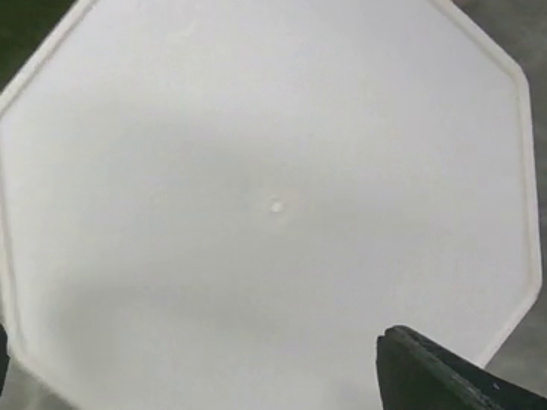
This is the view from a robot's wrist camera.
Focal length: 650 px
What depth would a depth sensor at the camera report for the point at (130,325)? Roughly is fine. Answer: About 0.17 meters.
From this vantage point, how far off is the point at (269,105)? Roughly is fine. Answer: Maybe 0.18 meters.
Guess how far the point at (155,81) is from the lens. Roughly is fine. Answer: It's about 0.17 meters away.
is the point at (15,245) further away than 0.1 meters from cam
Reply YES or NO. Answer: YES
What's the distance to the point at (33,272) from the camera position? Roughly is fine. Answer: The point at (33,272) sits about 0.16 meters away.
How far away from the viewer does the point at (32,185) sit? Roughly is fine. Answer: 0.17 meters from the camera.
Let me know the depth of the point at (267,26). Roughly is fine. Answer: The depth is 0.18 meters.
